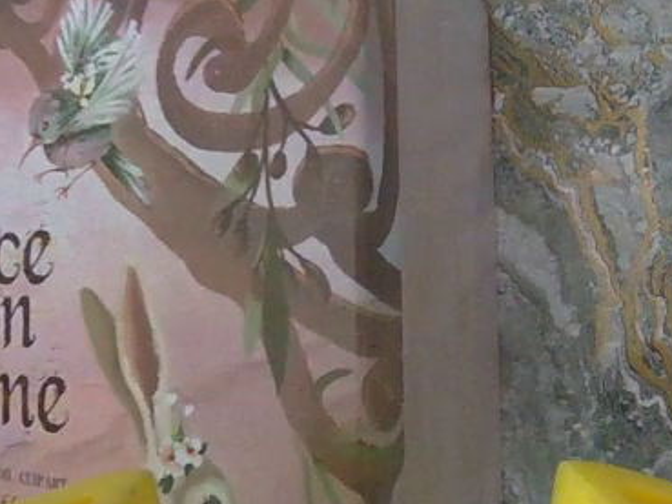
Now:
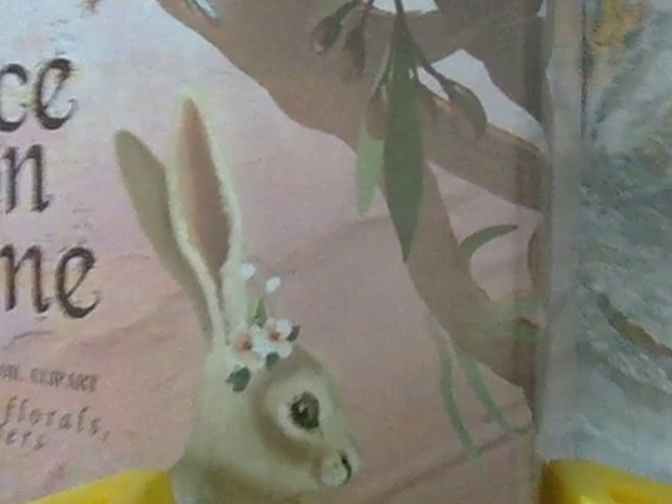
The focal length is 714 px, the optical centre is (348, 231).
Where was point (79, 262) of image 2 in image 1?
moved
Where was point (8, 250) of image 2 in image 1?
moved
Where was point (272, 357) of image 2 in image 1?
moved
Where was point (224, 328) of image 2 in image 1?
moved
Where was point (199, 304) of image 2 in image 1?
moved
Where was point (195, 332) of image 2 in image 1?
moved
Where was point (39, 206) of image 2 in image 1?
moved
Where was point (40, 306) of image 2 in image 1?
moved
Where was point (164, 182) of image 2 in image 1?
moved
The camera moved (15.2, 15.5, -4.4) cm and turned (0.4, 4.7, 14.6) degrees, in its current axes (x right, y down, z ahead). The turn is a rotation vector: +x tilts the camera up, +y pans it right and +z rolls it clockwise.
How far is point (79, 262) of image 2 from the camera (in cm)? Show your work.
Match in image 1: it moved, so can't triangulate
Depth by eye ≈ 10.7 cm
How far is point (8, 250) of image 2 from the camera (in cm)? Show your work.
Match in image 1: it moved, so can't triangulate
Depth by eye ≈ 11.3 cm
